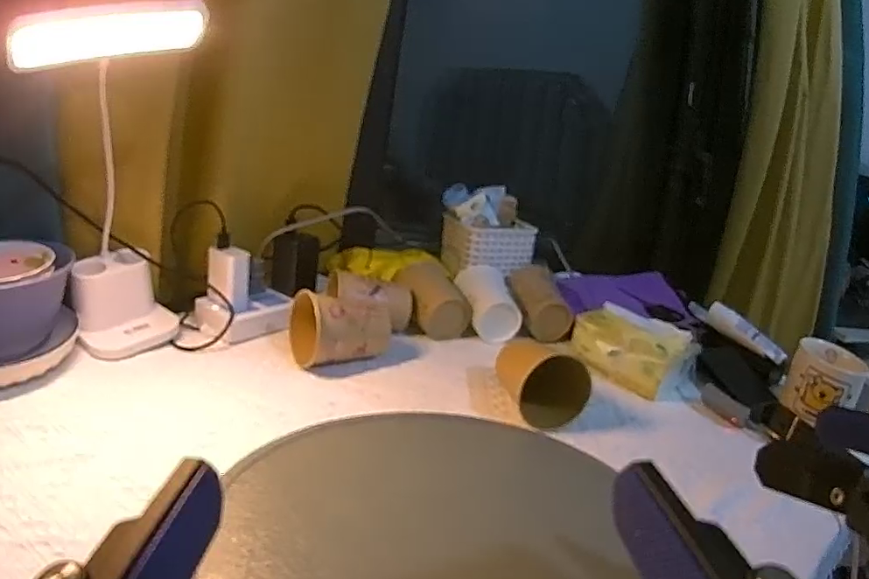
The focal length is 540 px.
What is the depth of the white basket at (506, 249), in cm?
70.6
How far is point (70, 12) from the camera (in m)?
0.264
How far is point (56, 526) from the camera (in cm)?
25.0
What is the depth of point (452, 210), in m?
0.670
